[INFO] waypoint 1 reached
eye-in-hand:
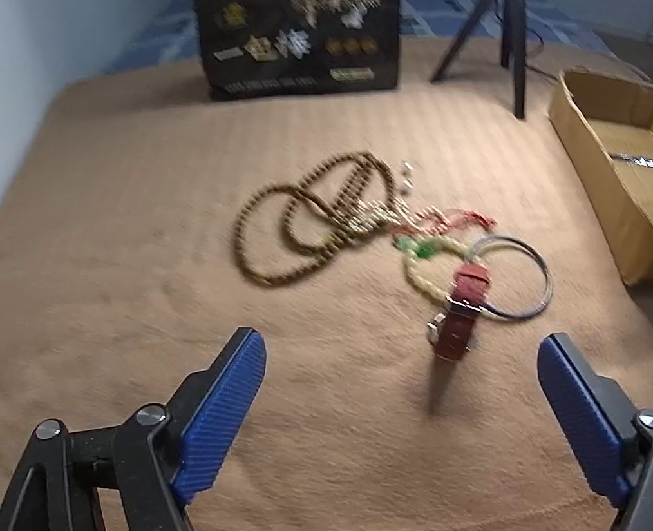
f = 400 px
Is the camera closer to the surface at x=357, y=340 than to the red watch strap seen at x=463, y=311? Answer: no
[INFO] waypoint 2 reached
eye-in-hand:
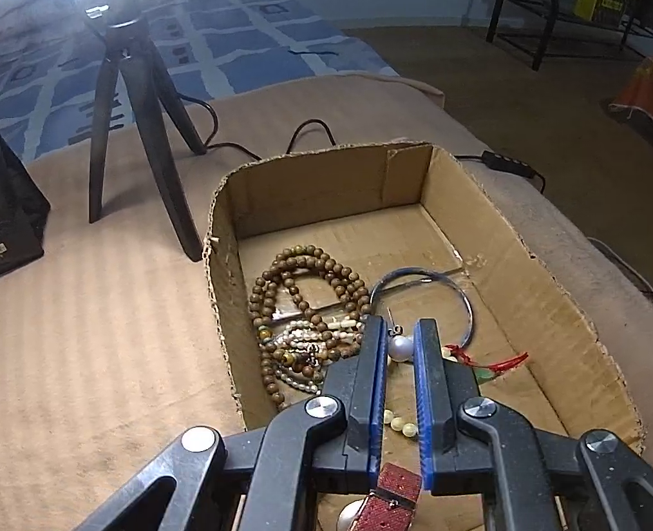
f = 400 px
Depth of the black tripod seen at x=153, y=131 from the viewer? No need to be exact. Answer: Its depth is about 25 centimeters.
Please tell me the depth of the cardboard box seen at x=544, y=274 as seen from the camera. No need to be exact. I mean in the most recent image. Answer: The camera is 21 centimeters from the cardboard box seen at x=544, y=274.
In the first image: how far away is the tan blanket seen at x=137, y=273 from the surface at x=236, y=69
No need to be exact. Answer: About 27 centimeters apart.
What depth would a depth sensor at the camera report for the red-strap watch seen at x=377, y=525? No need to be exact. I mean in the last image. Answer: 13 centimeters.
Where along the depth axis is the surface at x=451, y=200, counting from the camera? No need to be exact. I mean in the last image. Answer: Approximately 28 centimeters.
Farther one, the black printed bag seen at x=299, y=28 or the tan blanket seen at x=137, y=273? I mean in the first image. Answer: The black printed bag lies farther out.
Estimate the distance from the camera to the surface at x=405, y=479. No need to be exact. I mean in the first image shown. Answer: The camera is 20 centimeters from the surface at x=405, y=479.
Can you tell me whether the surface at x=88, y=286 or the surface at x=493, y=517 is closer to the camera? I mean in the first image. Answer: Looks like the surface at x=493, y=517.
